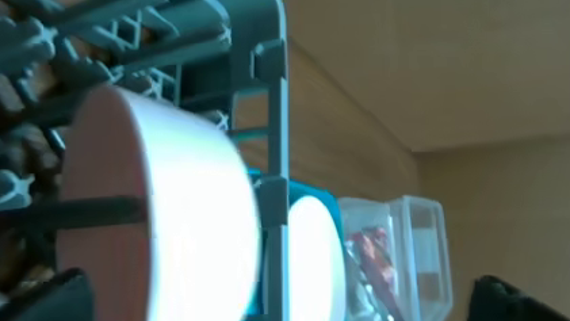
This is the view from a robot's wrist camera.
Does the end effector have to travel left to line up with the dish seen at column 160, row 229? (Y/N)
Answer: Y
From the tips of the fingers, how far forward along the approach axis is the dish seen at column 160, row 229? Give it in metres.
Answer: The dish seen at column 160, row 229: 0.037 m.
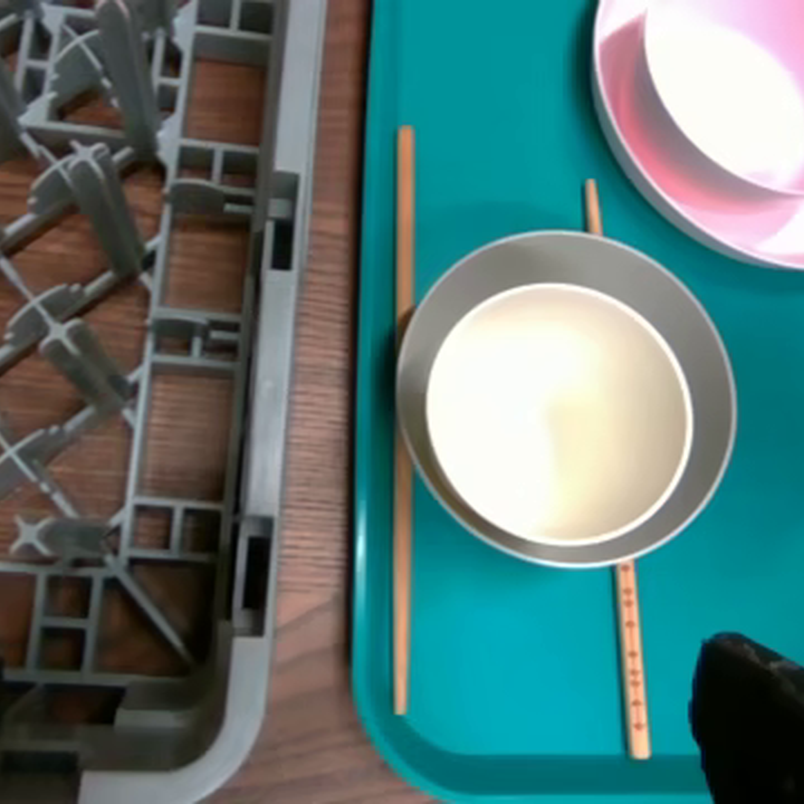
Does the end effector have to travel left to line up with the light grey bowl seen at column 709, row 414? (Y/N)
Answer: N
From the tips of the fingers, how far forward along the approach axis is the small pale pink dish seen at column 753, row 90? Give it in metres.
Answer: The small pale pink dish: 0.308 m.
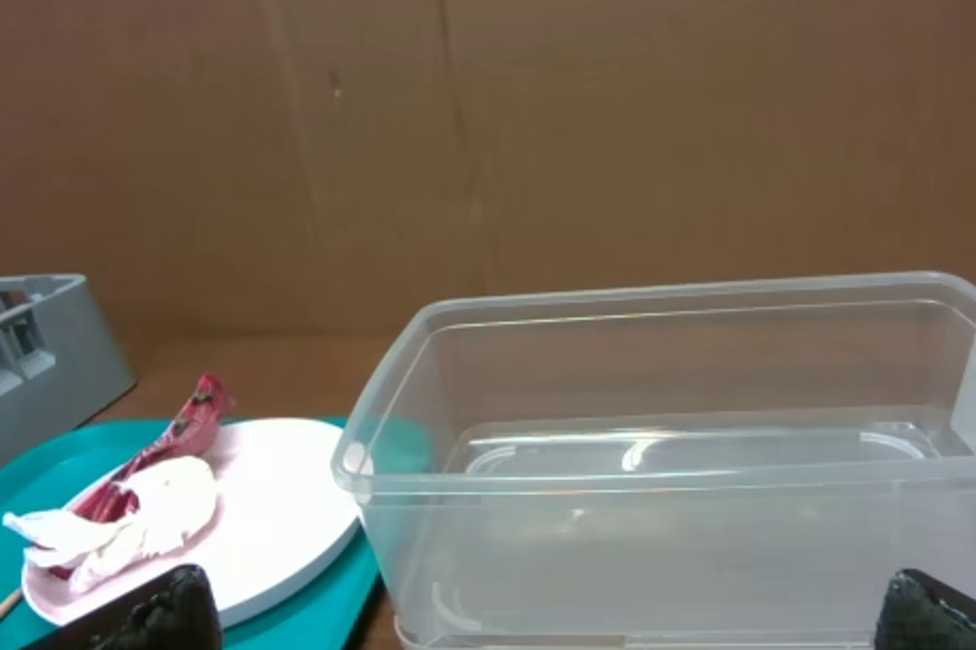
Does the end effector have to travel left to line up with the plate seen at column 273, row 512? (Y/N)
Answer: Y
From the tips of the fingers, how far forward along the approach axis is the plate seen at column 273, row 512? Give it in metres.
Answer: The plate seen at column 273, row 512: 0.267 m.
